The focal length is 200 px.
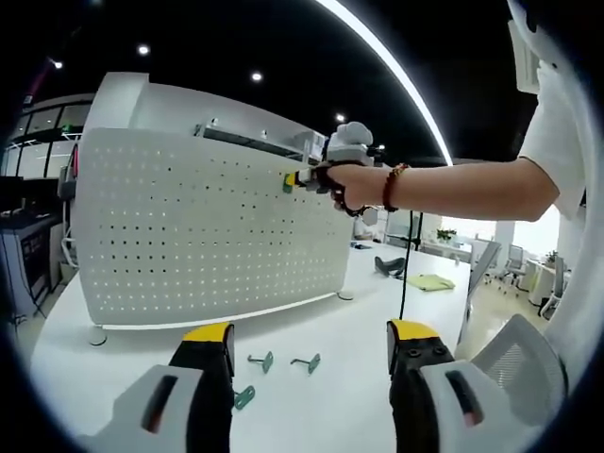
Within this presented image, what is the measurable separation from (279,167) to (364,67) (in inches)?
103.07

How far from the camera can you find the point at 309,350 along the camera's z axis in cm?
33.6

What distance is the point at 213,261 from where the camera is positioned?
356 mm

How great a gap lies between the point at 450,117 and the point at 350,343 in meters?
3.747

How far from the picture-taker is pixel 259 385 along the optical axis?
0.228 m

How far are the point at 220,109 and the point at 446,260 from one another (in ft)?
11.103

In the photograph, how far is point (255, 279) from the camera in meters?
0.426

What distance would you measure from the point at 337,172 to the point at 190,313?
15.36 inches

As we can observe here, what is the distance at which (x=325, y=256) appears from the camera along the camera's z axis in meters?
0.564

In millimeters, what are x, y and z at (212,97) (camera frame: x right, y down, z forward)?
(-1370, -1942, 2191)

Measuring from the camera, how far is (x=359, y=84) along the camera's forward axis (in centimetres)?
230.2

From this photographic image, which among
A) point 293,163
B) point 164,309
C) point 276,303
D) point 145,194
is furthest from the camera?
point 276,303

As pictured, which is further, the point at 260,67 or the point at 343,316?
the point at 260,67

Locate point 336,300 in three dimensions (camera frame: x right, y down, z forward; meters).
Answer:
(0.091, 0.214, 0.583)

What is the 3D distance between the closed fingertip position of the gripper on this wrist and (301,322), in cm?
35.9

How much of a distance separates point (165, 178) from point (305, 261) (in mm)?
382

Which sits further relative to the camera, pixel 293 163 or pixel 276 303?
pixel 276 303

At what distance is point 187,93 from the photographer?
192.1cm

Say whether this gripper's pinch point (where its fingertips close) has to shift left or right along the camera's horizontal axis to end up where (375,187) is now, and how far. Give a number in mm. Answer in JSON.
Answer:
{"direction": "right", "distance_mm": 94}

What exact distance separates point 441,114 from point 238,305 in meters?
3.764

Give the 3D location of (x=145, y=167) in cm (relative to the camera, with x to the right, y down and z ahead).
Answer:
(-26.9, -10.6, 24.0)

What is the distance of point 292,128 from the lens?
3223 mm

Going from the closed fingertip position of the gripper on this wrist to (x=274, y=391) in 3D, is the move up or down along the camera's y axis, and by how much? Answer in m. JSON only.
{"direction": "down", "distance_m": 0.187}

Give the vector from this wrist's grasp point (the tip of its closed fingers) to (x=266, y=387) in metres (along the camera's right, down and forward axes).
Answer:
(-0.058, 0.185, 0.103)

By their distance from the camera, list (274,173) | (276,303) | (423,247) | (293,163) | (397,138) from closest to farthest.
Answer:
(274,173)
(293,163)
(276,303)
(423,247)
(397,138)

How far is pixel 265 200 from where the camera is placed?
41.0 cm
